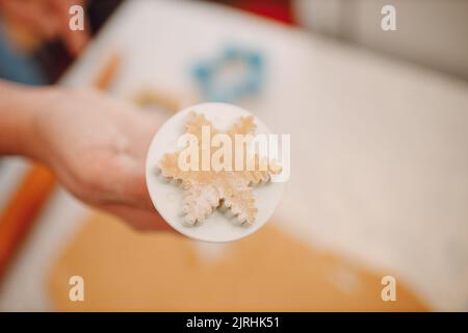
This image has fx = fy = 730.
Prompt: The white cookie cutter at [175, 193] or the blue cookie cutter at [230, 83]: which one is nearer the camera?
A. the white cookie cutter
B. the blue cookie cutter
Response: A. the white cookie cutter

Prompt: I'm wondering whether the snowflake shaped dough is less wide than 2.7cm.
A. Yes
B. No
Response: B. No

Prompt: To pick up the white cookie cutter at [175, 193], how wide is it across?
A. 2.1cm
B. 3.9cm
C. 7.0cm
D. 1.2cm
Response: C. 7.0cm

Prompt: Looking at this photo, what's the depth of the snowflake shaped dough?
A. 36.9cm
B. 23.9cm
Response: A. 36.9cm

